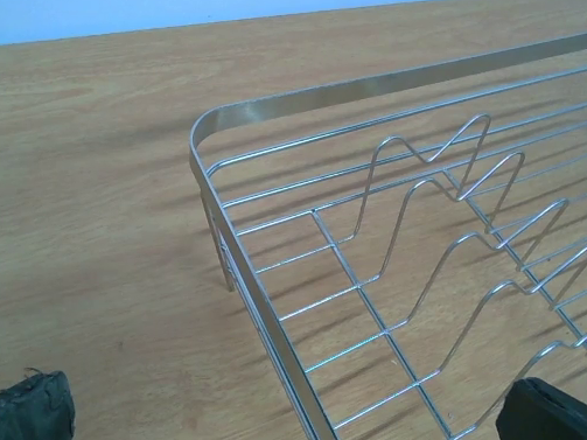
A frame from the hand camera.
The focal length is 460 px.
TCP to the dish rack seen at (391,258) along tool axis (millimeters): 201
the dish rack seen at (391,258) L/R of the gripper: right
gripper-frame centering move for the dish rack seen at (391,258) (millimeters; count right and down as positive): (69, 73)
